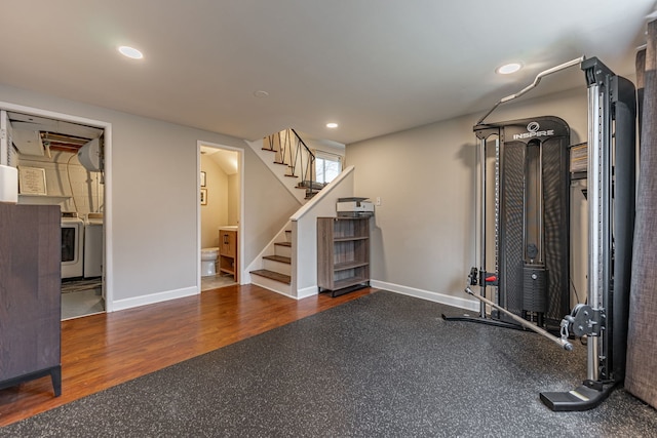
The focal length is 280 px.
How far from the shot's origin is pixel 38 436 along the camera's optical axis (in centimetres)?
132

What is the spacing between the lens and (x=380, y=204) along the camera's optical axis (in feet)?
13.4

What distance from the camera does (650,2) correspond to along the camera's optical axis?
1.51 m

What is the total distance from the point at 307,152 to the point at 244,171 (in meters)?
2.10

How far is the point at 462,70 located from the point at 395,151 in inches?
65.9

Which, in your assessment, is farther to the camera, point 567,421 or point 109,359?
point 109,359

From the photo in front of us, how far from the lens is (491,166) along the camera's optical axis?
299 centimetres

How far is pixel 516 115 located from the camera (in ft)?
9.47

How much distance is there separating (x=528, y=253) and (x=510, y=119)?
140 cm

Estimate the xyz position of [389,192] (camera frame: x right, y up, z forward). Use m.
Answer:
(0.87, 0.38, 3.96)

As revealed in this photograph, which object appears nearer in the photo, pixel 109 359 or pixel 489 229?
pixel 109 359

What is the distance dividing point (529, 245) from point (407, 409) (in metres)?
1.97

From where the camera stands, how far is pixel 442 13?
1596 millimetres

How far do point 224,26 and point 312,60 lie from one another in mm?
631

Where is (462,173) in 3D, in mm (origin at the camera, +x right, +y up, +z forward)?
(1548, 522, 3232)

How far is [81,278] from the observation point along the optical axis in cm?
456

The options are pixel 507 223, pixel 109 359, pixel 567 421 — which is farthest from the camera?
pixel 507 223

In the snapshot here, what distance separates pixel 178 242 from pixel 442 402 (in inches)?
132

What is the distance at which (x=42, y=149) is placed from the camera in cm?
374

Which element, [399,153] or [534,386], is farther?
[399,153]

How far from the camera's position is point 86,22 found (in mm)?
1649

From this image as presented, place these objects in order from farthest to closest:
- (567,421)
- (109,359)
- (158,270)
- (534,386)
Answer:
(158,270) > (109,359) > (534,386) > (567,421)

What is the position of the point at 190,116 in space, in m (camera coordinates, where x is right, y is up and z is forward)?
(-1.60, 1.19, 3.24)
